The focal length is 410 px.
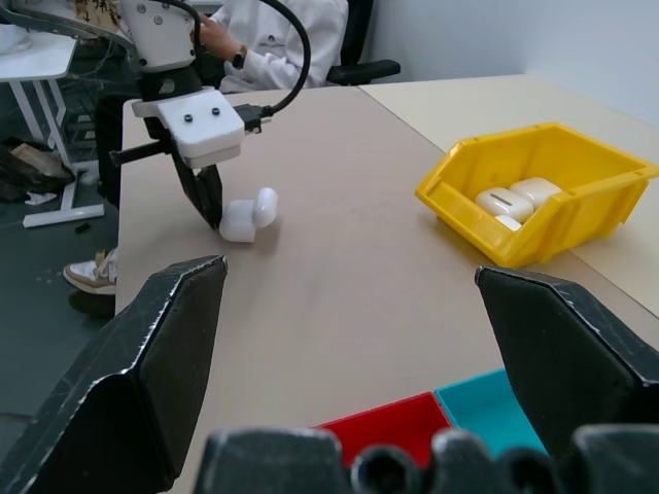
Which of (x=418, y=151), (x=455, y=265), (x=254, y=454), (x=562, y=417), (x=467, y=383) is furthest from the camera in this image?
(x=418, y=151)

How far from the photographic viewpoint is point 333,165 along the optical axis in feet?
1.611

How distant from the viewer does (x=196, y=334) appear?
0.078m

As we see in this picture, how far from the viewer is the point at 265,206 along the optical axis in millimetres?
355

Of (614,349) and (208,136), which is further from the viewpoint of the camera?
(208,136)

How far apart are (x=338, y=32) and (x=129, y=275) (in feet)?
3.260

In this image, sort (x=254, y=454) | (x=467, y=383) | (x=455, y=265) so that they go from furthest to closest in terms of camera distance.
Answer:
(x=455, y=265) > (x=467, y=383) > (x=254, y=454)

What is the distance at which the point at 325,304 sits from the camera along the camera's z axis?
31.1cm

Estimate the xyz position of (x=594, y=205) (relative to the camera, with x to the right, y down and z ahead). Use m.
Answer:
(0.228, -0.036, 0.342)

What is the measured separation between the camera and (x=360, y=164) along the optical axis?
49.7cm

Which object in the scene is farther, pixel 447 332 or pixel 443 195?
pixel 443 195

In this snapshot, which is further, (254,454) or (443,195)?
(443,195)

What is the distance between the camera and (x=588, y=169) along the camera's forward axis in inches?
16.25

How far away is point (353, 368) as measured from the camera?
26.5cm

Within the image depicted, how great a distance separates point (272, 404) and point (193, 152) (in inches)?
6.72

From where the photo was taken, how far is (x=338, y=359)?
27.1cm

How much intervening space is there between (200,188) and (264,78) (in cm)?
82.7

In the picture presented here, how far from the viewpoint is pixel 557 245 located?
0.345 meters

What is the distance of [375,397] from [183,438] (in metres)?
0.195

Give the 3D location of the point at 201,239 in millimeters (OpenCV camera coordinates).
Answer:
(-110, -7, 365)

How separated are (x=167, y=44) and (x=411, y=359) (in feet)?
0.891

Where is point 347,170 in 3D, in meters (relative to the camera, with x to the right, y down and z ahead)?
(0.027, -0.091, 0.483)

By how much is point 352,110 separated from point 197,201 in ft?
1.254
